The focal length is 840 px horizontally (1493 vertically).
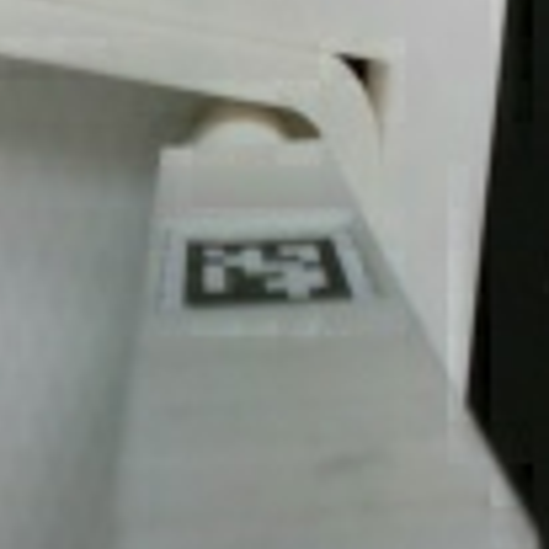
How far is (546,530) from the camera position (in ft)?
0.68

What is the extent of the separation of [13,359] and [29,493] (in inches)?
0.78

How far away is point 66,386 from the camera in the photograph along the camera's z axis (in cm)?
20.5

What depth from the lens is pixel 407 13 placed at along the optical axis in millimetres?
162

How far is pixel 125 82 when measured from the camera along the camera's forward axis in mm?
195

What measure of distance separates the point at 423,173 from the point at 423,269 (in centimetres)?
1.1

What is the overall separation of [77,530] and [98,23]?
79mm

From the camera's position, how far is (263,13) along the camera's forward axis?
16.4cm

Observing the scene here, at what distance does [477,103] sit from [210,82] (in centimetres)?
5.2

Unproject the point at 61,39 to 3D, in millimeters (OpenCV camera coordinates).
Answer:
(-42, -26, 167)

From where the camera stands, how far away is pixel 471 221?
0.547 ft

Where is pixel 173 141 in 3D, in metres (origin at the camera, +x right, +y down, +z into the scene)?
(-0.024, -0.018, 0.198)

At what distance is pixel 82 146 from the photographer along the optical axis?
0.646ft

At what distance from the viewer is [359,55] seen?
0.17 meters

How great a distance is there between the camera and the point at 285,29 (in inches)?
6.47

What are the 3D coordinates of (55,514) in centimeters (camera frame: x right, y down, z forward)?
(-5.5, 3.4, 20.9)

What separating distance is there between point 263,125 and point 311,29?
0.051 ft
